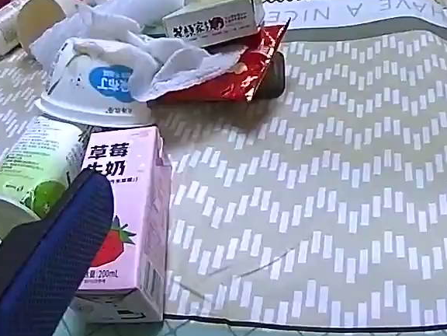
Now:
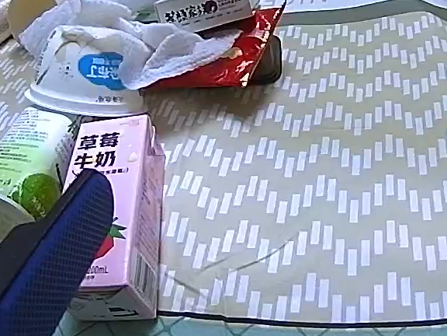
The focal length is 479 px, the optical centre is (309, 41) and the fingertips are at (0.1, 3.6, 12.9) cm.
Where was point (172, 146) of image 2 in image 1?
[179, 157]
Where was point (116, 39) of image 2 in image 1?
[127, 52]
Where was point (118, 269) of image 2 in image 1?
[127, 274]
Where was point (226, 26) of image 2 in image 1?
[232, 42]
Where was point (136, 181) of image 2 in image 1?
[145, 191]
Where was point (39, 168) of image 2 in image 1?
[51, 175]
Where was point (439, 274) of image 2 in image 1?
[434, 283]
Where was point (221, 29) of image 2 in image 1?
[227, 44]
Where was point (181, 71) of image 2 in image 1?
[188, 85]
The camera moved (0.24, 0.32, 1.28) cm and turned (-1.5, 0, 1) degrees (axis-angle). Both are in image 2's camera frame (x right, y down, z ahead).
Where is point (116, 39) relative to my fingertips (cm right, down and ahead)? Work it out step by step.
Match in image 1: (127, 52)
Lens distortion: too large to triangulate
Depth by eye ≈ 30.1 cm
Right of the camera ≈ -12.8 cm
Down from the camera ≈ -0.2 cm
From the fingertips = (right, down, depth) - fingertips = (-12.8, -0.2, 30.1) - (0.1, 3.6, 12.9) = (-12.9, -3.8, 17.2) cm
Between the fingers? no
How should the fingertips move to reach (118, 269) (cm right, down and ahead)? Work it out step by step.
Match in image 1: (127, 274)
Lens distortion: too large to triangulate
Depth by eye ≈ 18.5 cm
Right of the camera ≈ -8.6 cm
Down from the camera ≈ 10.2 cm
From the fingertips = (right, down, depth) - fingertips = (-8.6, 10.2, 18.5) - (0.1, 3.6, 12.9) = (-8.7, 6.6, 5.6) cm
Between the fingers? no
